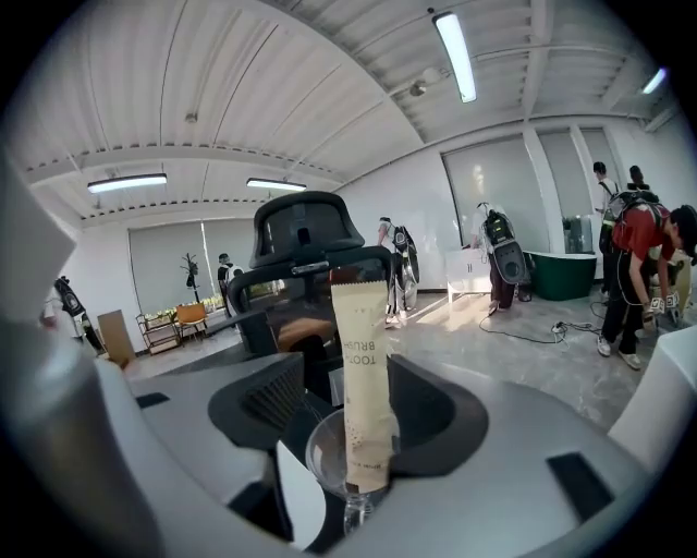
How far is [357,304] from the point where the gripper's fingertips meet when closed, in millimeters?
43

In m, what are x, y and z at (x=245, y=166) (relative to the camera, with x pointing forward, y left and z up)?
(2.046, 1.609, 1.736)

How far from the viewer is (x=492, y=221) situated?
1482mm

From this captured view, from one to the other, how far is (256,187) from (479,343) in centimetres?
459.0

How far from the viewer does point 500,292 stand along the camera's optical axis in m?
1.628

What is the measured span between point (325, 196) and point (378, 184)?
3314 millimetres

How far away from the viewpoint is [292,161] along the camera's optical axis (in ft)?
8.296

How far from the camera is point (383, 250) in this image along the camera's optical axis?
1.662 ft

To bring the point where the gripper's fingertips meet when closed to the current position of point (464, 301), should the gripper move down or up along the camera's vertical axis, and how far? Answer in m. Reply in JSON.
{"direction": "down", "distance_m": 0.330}

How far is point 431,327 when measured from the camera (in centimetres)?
180.9

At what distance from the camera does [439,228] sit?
105.74 inches

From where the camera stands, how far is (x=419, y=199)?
2.772 metres

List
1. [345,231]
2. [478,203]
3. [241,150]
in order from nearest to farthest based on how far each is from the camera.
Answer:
[345,231], [241,150], [478,203]

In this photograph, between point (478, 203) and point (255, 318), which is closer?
point (255, 318)

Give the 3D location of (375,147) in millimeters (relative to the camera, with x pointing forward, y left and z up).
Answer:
(2552, -493, 2375)

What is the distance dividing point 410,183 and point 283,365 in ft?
11.510

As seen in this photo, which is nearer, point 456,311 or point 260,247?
point 260,247

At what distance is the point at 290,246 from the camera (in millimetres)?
413

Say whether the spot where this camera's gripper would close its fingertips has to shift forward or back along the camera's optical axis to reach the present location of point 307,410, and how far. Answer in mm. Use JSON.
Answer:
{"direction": "forward", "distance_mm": 127}

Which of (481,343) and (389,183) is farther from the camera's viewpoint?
(389,183)

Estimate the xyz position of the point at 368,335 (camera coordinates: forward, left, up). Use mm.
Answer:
(116, -15, -43)

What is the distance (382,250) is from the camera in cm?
50.5

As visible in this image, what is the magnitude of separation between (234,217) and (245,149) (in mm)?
2006

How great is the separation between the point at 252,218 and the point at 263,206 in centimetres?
422.3

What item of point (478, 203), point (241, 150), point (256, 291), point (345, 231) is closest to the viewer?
point (256, 291)

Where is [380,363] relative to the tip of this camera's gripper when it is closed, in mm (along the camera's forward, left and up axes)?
(8, -31, -12)

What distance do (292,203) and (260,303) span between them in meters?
0.290
